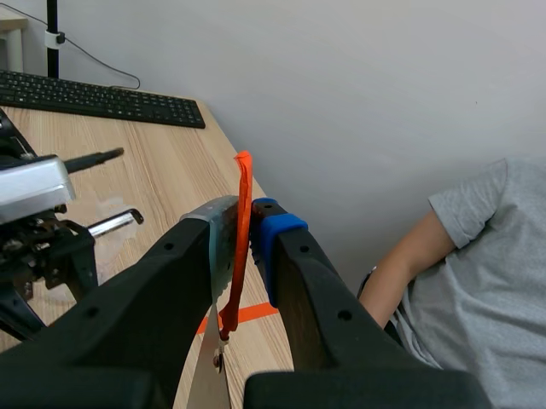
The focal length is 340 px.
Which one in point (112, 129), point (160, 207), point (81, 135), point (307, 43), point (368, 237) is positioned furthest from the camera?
point (368, 237)

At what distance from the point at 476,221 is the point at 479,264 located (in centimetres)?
8.7

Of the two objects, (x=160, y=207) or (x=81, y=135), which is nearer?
(x=160, y=207)

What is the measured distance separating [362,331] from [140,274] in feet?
0.158

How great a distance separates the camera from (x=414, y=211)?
947 millimetres

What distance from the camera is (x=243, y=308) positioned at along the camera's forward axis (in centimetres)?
46.6

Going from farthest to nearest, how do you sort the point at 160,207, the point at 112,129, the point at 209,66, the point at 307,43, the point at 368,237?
1. the point at 368,237
2. the point at 209,66
3. the point at 307,43
4. the point at 112,129
5. the point at 160,207

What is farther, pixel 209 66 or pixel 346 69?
pixel 209 66

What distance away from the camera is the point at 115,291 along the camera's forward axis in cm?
6.8

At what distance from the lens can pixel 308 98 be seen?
0.854 metres

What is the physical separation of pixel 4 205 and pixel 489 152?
939mm

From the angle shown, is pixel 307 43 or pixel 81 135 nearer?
pixel 81 135

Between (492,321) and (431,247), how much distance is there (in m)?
0.182

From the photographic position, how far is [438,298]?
2.264 ft

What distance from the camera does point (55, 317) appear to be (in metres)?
0.364

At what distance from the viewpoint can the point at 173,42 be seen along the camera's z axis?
0.857m

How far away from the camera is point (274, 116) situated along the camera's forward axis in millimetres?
897

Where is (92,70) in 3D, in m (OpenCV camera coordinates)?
(-0.531, -0.379, 0.945)

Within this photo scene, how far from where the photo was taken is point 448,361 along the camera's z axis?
2.088ft

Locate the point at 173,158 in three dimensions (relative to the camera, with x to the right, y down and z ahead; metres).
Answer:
(-0.211, -0.088, 0.675)

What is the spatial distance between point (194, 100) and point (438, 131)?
0.645m

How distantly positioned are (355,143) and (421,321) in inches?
18.12

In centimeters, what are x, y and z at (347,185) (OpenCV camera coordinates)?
(19.8, -4.9, 95.3)
